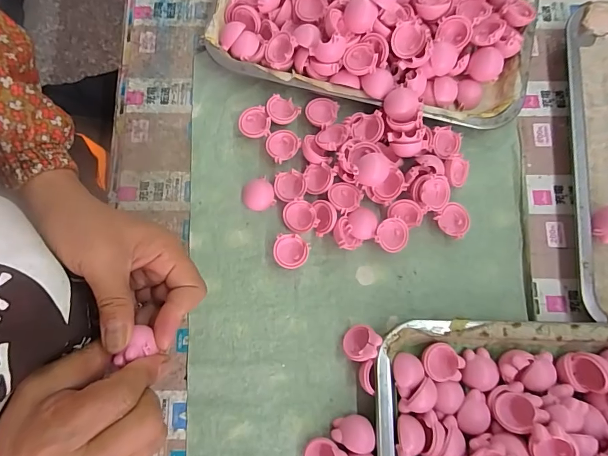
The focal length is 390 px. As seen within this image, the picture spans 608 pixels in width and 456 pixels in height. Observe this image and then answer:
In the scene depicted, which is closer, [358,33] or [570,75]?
[358,33]

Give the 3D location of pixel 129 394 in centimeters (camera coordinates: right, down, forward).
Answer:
(-10.2, 9.7, 22.0)

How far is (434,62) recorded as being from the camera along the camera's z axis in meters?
0.360

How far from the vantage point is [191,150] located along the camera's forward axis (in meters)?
0.359

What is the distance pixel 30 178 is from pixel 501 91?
408 mm

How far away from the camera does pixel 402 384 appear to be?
0.310 m

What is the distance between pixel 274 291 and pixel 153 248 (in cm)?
11.4

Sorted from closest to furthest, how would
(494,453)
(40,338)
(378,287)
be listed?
(40,338) < (494,453) < (378,287)

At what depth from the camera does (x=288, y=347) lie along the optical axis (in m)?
0.333

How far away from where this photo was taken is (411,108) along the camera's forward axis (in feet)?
1.133

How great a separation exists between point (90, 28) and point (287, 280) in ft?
4.217

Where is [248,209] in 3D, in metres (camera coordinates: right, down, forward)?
(-0.052, -0.017, 0.352)

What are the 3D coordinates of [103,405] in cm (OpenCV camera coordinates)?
(-11.3, 10.1, 21.2)

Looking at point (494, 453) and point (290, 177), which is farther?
point (290, 177)

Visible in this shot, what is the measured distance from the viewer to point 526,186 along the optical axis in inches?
14.89

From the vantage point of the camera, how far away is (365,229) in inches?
13.68

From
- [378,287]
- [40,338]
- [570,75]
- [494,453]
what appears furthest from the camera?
[570,75]

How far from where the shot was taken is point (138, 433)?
21.8cm

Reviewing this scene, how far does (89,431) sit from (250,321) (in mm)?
150

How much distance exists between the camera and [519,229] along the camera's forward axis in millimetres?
369

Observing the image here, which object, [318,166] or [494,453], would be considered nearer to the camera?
[494,453]

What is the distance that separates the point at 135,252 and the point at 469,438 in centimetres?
28.7

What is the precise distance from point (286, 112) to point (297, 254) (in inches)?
5.32
